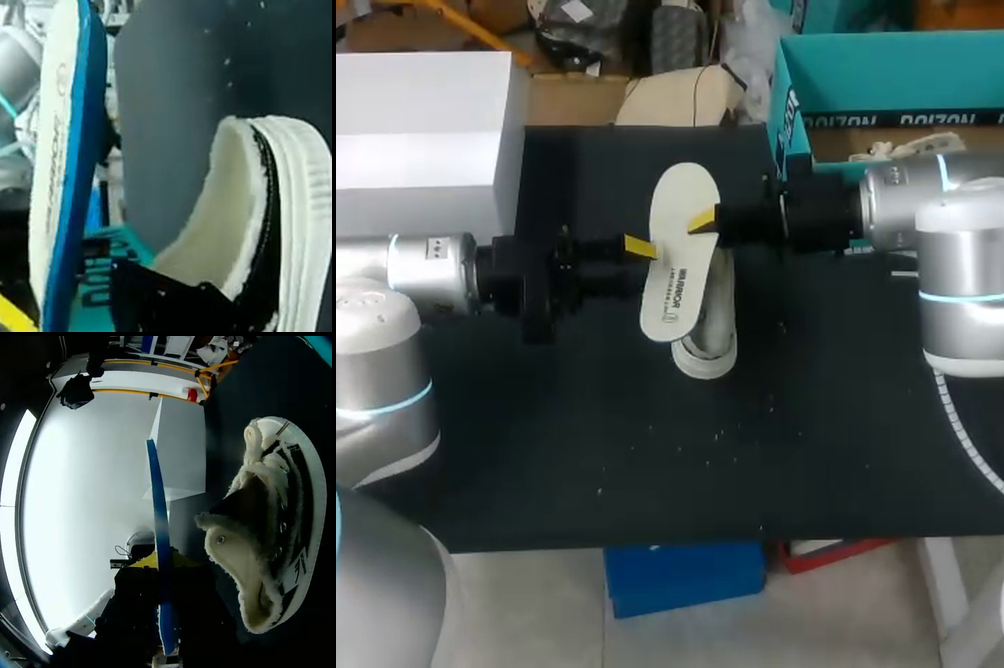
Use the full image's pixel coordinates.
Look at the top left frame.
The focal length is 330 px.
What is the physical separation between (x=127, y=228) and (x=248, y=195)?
21.80 inches

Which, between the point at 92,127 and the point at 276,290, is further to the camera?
the point at 276,290

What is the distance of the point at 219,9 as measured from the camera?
0.257 metres

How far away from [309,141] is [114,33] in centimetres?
128.9

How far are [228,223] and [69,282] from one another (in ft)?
0.352

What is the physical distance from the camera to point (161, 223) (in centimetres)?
48.3

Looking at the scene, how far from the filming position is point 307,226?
0.163m

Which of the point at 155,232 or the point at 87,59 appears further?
the point at 155,232

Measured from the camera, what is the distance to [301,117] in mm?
190

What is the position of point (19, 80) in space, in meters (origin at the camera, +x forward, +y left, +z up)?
(0.329, 0.158, 0.096)

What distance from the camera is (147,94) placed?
1.622 ft

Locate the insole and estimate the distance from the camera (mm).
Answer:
[53,231], 95 mm

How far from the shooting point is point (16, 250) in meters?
0.209

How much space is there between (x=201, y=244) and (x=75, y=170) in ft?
0.424

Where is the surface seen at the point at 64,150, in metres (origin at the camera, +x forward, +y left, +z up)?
(0.090, 0.029, 0.004)

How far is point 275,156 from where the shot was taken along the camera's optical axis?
0.539ft

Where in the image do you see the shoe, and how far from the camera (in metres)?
(282, 215), 0.161 metres

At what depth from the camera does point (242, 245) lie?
0.525 ft

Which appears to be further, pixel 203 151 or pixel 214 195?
pixel 203 151
